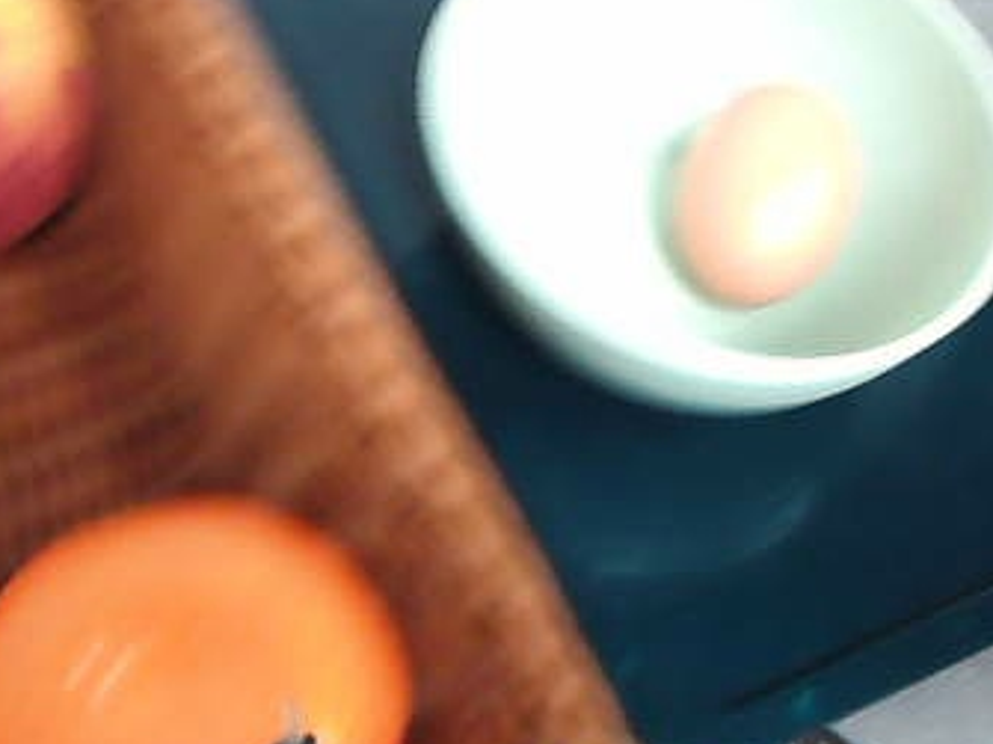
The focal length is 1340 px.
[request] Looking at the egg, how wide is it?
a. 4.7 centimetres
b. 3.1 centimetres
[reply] a. 4.7 centimetres
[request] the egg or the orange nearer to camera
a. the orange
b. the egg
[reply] a. the orange
